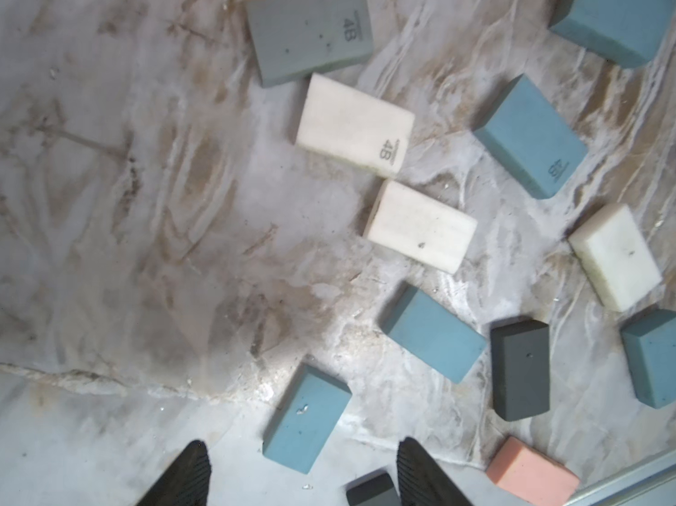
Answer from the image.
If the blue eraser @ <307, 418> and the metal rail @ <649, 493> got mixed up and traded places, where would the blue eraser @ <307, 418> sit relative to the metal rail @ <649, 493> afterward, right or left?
right
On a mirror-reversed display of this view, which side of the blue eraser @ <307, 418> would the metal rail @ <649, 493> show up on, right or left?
left
